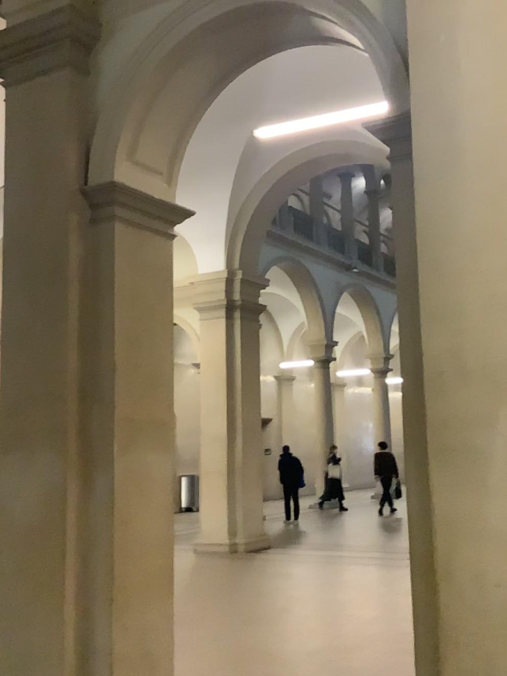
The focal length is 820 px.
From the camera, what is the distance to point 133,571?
468cm

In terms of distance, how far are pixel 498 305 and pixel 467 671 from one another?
149cm

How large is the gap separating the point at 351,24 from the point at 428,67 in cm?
67

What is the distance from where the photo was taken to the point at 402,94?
3696 millimetres

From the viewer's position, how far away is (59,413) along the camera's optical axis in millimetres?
4737

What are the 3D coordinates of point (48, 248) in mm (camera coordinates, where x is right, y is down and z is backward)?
(-1208, -530, -4901)

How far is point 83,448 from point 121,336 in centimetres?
68

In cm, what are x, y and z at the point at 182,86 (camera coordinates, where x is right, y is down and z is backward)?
(-42, -151, -495)

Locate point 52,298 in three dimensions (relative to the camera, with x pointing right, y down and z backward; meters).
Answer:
(-1.17, -0.23, -4.84)

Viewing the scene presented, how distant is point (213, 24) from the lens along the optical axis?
462 centimetres

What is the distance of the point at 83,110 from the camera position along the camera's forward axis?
16.2ft

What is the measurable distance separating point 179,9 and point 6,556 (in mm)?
3244

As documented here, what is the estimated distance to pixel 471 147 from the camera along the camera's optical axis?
348 cm

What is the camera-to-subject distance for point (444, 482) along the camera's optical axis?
11.5 feet

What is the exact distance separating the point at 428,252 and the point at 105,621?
2682 mm

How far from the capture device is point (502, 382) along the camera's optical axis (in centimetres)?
331

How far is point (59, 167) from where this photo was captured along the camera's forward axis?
4.90 meters
